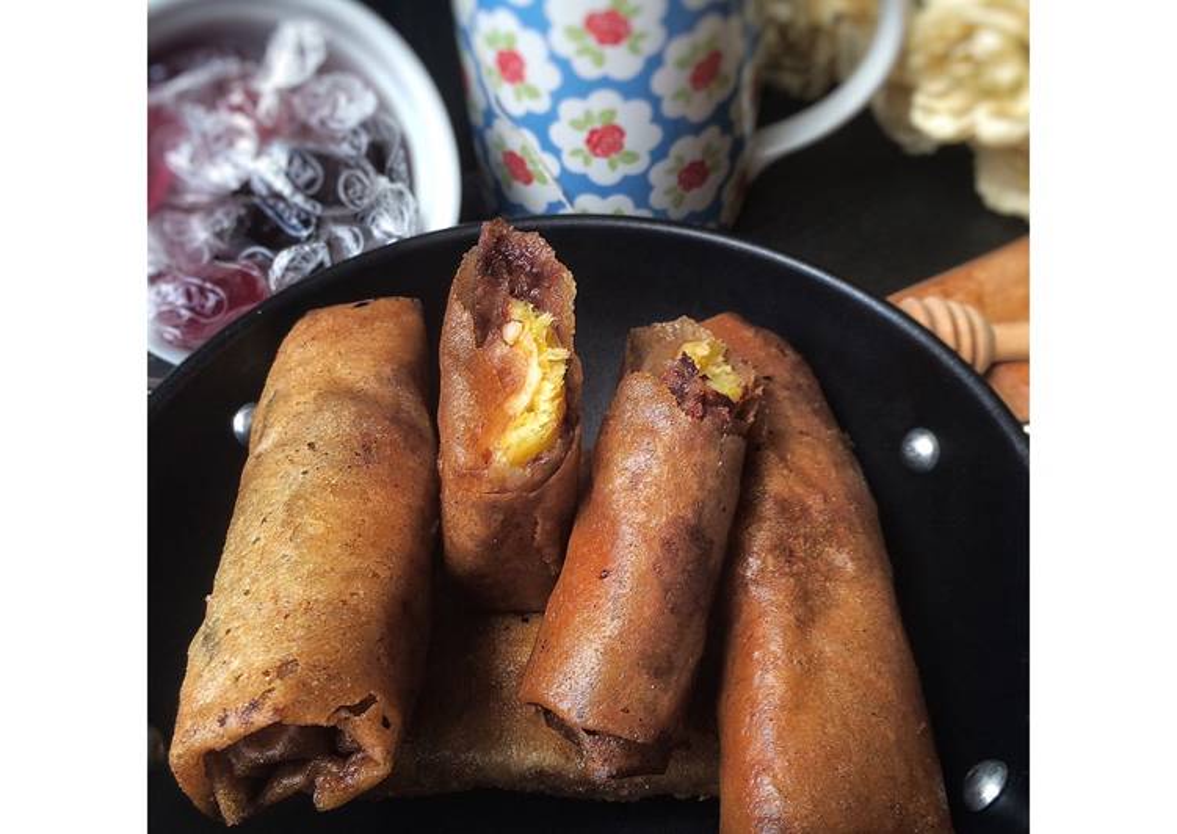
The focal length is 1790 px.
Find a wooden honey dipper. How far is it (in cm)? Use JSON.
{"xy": [970, 331], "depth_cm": 49.2}
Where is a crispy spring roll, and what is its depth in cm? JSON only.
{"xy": [317, 576], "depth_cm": 38.4}
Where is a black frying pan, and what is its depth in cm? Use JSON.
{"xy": [624, 293], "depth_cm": 47.1}
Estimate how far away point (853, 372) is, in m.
0.456
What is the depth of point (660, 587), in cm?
38.3
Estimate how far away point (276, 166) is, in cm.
56.1
